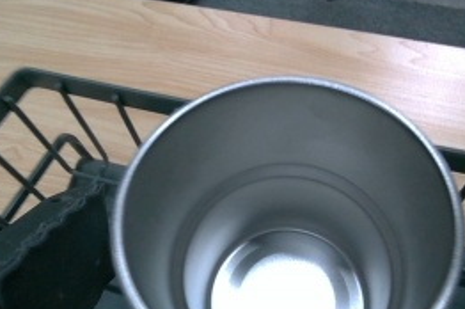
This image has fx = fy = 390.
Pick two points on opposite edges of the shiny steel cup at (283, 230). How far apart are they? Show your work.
True span: about 7.2 cm
Opposite edges: (112, 230), (462, 230)
Span in pixels = 462 - 112 = 350 px
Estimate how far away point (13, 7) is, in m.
0.367
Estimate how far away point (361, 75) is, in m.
0.291
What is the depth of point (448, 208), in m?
0.087
